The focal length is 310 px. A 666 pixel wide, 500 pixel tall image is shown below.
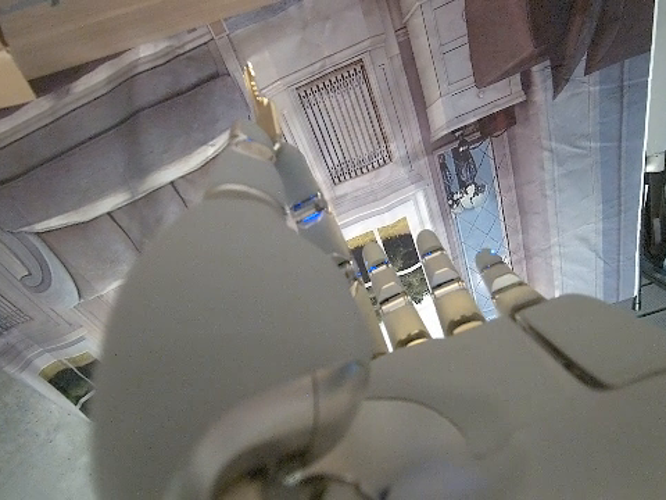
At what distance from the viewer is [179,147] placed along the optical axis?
2.143 feet

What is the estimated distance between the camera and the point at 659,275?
1.766m

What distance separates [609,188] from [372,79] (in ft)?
2.144

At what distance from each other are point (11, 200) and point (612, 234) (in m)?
1.420

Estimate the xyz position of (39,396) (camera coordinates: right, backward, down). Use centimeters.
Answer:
(-81.3, -97.3, 38.1)

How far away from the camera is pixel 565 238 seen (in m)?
0.759

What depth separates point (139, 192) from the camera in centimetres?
71.0

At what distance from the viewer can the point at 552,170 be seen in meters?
0.689

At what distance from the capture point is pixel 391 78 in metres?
0.612

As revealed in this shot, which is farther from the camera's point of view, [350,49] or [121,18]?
[350,49]

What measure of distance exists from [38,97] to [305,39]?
502mm

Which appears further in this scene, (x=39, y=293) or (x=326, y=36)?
(x=39, y=293)

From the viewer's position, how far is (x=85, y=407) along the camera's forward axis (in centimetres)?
97.5

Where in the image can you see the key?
[265, 118]

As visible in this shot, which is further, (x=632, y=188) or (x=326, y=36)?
(x=632, y=188)

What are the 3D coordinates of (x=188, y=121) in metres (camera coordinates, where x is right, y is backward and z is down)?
(-0.270, -0.638, -0.224)

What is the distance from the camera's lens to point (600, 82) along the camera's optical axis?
61.3cm

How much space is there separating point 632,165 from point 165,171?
1077mm
